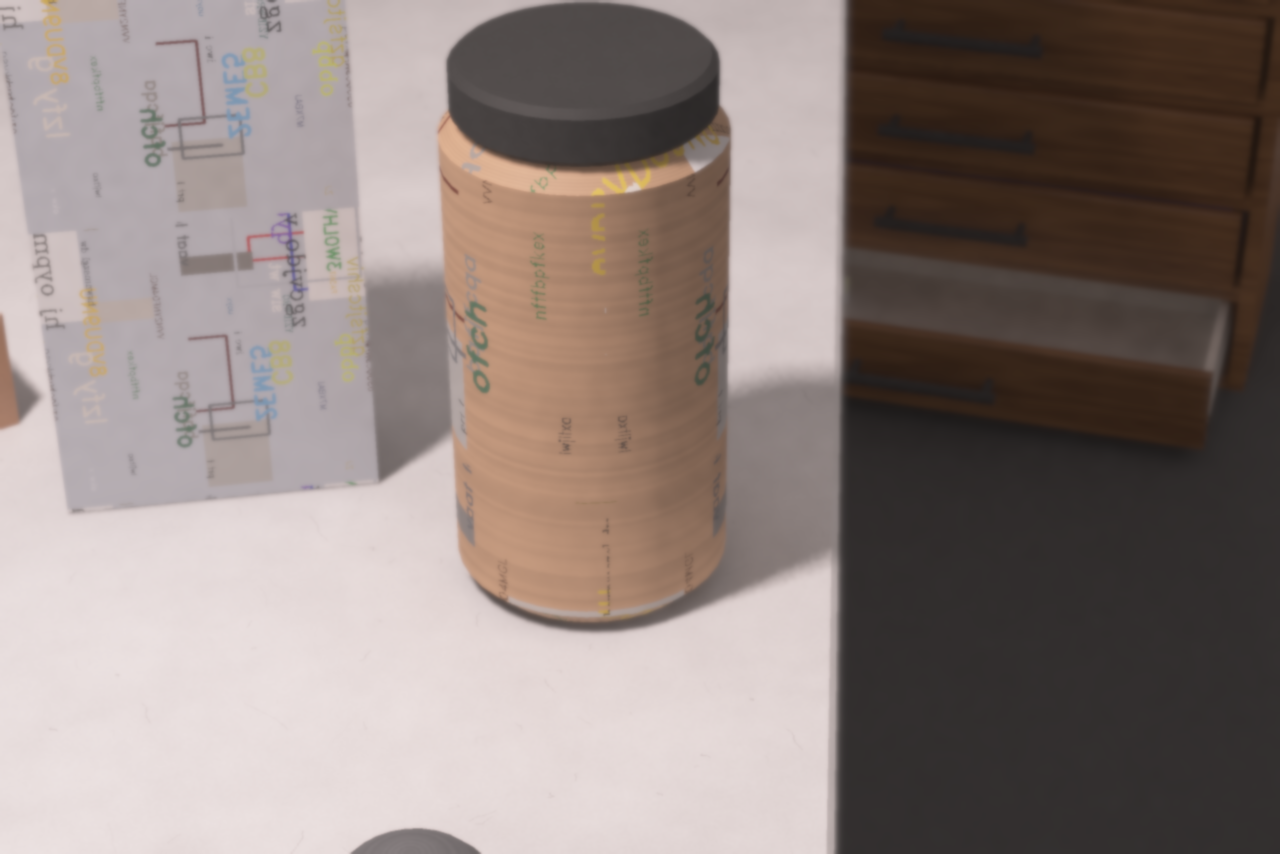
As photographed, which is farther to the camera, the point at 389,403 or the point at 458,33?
the point at 458,33

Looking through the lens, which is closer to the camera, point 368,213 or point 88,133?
point 88,133

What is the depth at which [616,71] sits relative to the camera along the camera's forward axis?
63.8 cm

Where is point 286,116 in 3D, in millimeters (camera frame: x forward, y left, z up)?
(692, 91, 80)

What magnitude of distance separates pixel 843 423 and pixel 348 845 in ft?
6.186

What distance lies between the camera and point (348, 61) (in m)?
0.687

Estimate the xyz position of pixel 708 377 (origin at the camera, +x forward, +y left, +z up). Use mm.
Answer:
(673, -17, 12)

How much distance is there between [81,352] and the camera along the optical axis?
0.718 meters

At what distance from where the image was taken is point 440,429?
2.561 ft

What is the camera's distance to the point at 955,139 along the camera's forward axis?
7.995 ft

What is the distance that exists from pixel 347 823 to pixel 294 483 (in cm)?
14.4

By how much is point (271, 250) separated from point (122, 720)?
0.431 ft

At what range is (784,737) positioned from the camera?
2.164 feet

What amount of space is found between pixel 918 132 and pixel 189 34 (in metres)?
1.816

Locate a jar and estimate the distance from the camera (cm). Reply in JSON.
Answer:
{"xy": [587, 306], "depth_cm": 64.3}

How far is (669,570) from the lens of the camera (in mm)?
692

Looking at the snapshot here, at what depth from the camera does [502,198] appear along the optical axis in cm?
63.3

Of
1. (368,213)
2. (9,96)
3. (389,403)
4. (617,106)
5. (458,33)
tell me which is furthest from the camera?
(458,33)
